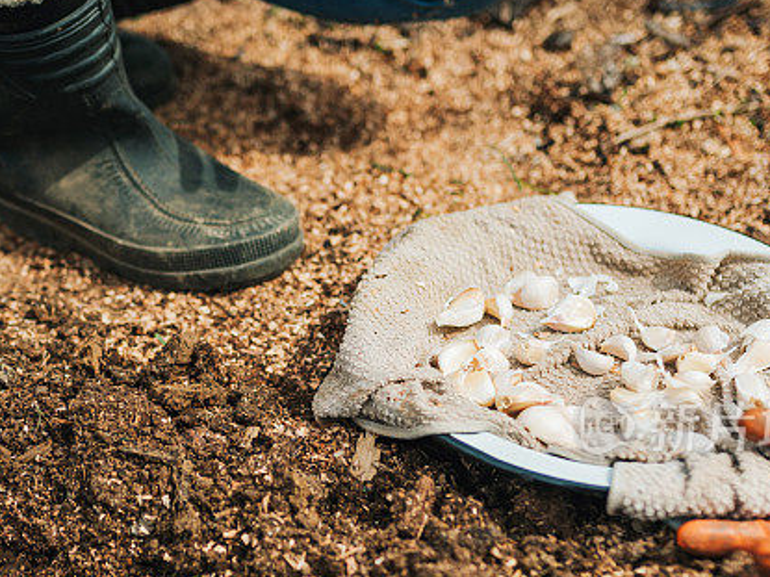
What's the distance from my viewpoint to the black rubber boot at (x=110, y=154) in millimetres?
914mm

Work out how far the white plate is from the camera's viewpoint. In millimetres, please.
873mm

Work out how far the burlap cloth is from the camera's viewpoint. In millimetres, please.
849mm

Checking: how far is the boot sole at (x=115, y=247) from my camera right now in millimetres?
918mm

